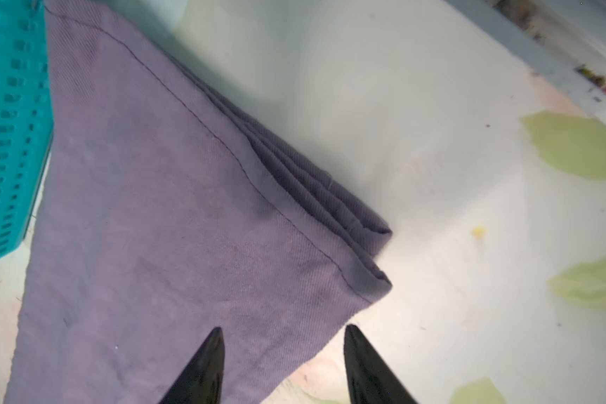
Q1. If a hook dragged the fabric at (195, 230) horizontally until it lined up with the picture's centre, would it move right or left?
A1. right

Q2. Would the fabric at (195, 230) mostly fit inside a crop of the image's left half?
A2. yes

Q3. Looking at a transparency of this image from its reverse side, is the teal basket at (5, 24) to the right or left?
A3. right

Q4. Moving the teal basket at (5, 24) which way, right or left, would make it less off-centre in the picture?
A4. right

